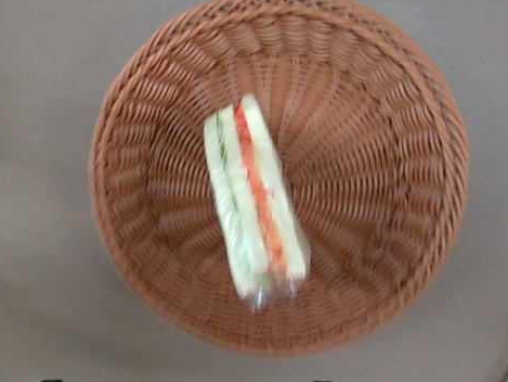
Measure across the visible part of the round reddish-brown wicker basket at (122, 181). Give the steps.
Actual span: about 28.8 cm
Opposite edges: (147, 303), (411, 39)
Apparent span = sqrt((411 - 147)^2 + (303 - 39)^2) = 373 px
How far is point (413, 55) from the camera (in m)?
0.28
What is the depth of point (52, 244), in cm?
43.6
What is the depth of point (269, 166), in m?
0.30
